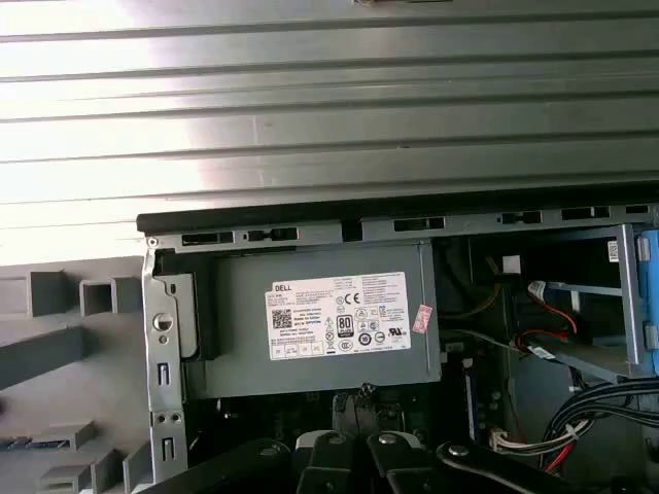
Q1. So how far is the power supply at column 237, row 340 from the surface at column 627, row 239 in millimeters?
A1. The distance of the power supply at column 237, row 340 from the surface at column 627, row 239 is about 223 mm.

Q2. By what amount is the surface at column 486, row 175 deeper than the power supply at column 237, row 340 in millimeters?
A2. The distance from the camera to the surface at column 486, row 175 exceeds that to the power supply at column 237, row 340 by 162 mm.

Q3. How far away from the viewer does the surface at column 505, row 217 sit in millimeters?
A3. The surface at column 505, row 217 appears at a camera distance of 218 mm.

